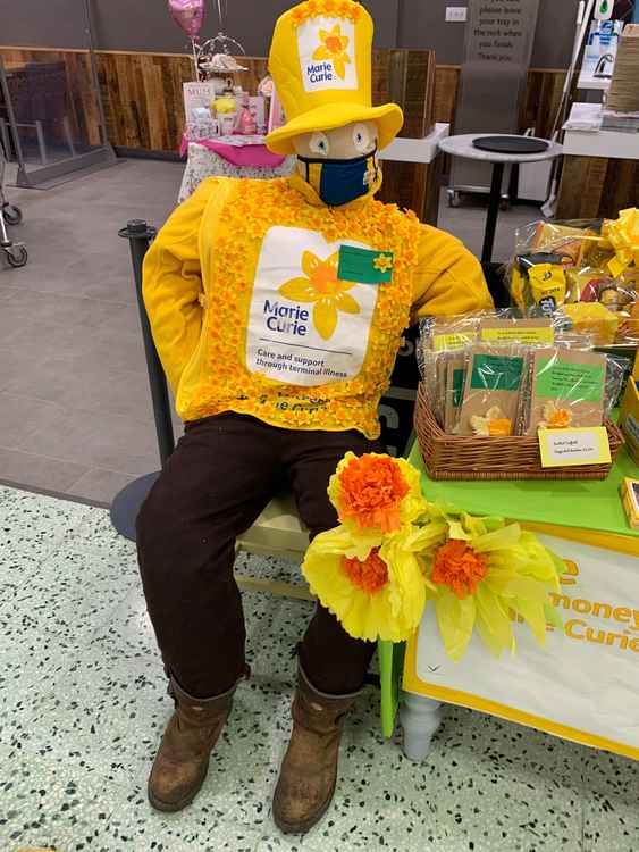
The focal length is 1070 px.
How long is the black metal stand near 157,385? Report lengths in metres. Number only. 0.89
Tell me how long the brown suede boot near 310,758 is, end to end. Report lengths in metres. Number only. 0.31
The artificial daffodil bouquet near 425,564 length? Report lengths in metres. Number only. 0.48
